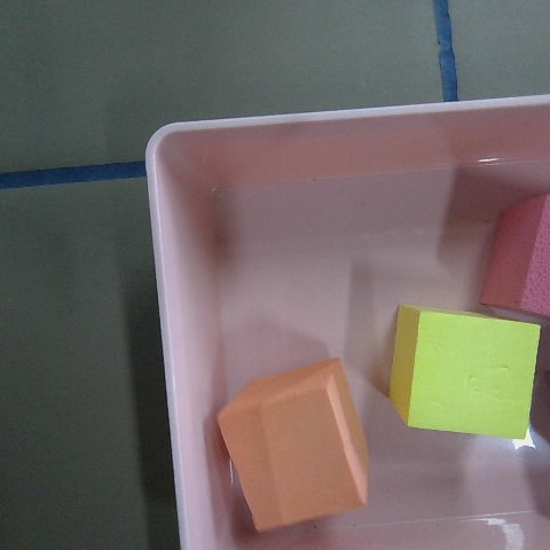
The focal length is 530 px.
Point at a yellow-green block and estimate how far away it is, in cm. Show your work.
Location: (463, 371)
Opposite edges: (455, 431), (470, 313)
Span in pixels = √((470 - 455)² + (431 - 313)²) = 119 px
True span ≈ 6.2 cm
Depth = focal length · true span / span in pixels = 530 · 6.2 / 119 = 27.6 cm
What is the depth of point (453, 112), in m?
0.237
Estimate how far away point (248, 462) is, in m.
0.273
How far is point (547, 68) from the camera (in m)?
0.339
